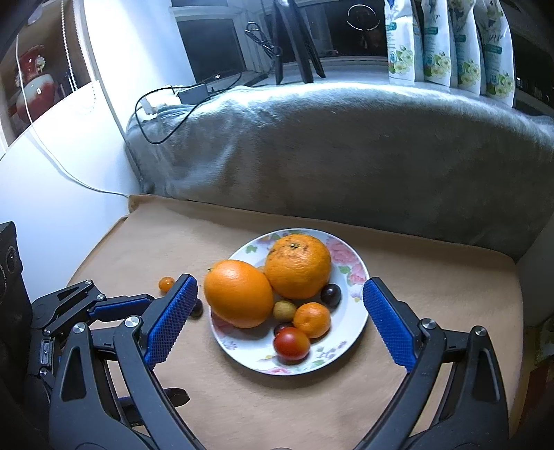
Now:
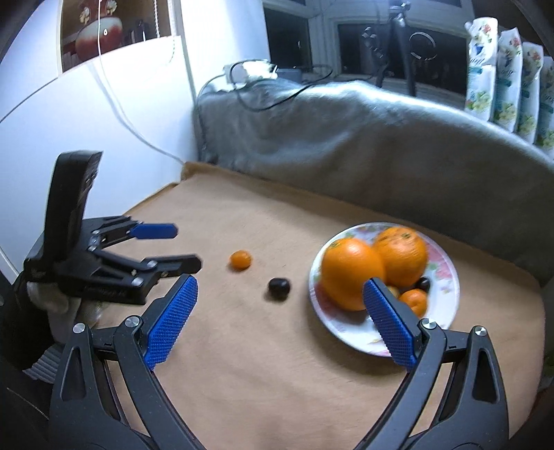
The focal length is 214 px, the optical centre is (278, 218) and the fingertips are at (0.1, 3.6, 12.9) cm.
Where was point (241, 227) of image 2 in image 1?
[170, 252]
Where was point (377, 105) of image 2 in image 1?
[248, 109]
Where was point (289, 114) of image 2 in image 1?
[186, 138]
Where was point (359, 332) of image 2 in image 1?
[253, 348]
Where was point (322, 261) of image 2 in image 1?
[204, 287]
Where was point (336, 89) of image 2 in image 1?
[216, 103]
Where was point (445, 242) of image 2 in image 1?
[372, 236]
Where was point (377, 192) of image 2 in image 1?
[278, 197]
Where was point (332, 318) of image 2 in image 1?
[224, 336]
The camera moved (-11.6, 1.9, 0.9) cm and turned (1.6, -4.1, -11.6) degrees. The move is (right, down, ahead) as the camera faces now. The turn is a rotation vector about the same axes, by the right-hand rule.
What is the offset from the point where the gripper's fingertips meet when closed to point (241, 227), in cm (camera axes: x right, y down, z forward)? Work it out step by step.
Same point in image 1: (170, 252)
Lens distortion: too large to triangulate
Depth ≈ 34.5 cm
Right of the camera = (x − centre x) × depth ÷ focal length = (241 − 278) × 34.5 ÷ 214 = -6.0 cm
Down from the camera = (y − centre y) × depth ÷ focal length = (227 − 218) × 34.5 ÷ 214 = 1.5 cm
From the fingertips = (right, down, depth) − fingertips = (-6.0, 1.5, 34.5) − (0.1, 3.6, 12.9) = (-6.1, -2.1, 21.6) cm
Between the fingers? no
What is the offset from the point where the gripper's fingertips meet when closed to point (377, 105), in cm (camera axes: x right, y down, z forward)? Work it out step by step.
Same point in image 1: (248, 109)
Lens distortion: too large to triangulate
Depth ≈ 22.1 cm
Right of the camera ≈ 12.5 cm
Down from the camera ≈ -14.4 cm
From the fingertips = (right, down, depth) − fingertips = (12.5, -14.4, 22.1) − (0.1, 3.6, 12.9) = (12.4, -18.0, 9.2) cm
Between the fingers? no
